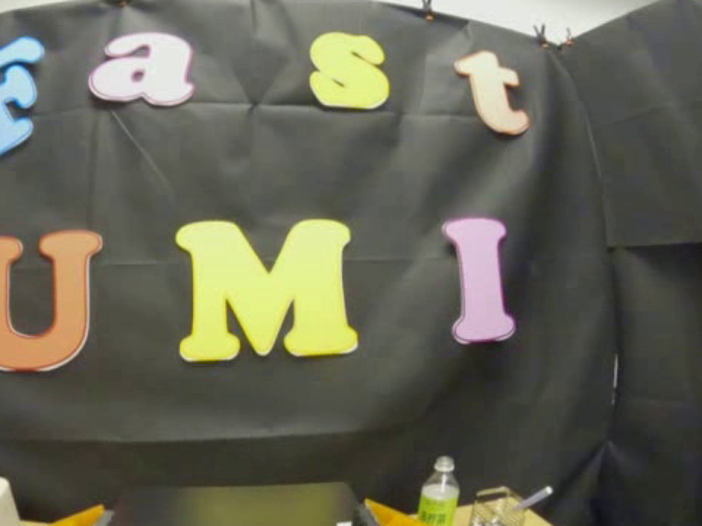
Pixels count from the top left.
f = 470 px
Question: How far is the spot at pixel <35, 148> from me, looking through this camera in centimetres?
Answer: 79.9 centimeters

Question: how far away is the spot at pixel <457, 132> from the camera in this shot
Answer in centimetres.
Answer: 108.6 centimeters

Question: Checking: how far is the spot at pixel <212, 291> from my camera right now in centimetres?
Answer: 86.5 centimeters

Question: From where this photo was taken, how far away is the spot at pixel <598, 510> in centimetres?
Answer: 97.4 centimeters

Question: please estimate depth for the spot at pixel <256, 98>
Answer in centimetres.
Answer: 97.9 centimeters

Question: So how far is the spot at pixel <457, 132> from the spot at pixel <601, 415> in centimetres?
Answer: 87.7 centimeters

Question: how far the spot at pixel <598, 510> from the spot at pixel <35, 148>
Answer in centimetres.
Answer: 171.0 centimeters

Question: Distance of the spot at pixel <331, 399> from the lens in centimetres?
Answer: 87.7 centimeters

